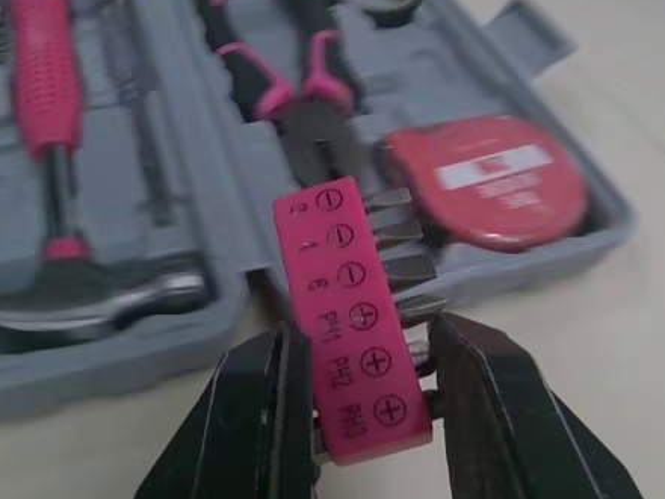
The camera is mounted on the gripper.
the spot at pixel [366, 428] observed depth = 9.1 centimetres
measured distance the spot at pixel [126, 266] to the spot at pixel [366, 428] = 10.8 centimetres
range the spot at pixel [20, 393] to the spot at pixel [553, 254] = 15.4 centimetres
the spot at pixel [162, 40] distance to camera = 23.4 centimetres
